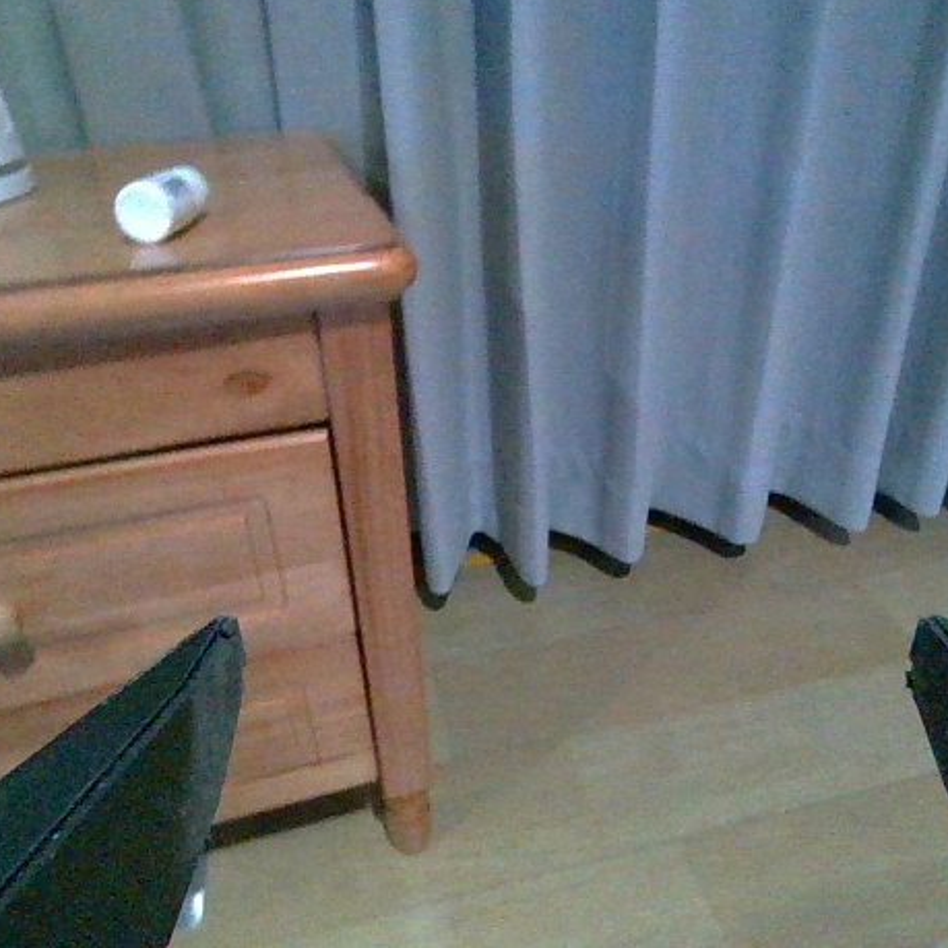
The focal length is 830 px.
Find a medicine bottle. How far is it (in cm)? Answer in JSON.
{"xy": [164, 203], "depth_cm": 42.1}
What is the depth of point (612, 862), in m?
0.68
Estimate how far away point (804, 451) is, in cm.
99.7
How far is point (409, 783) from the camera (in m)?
0.64
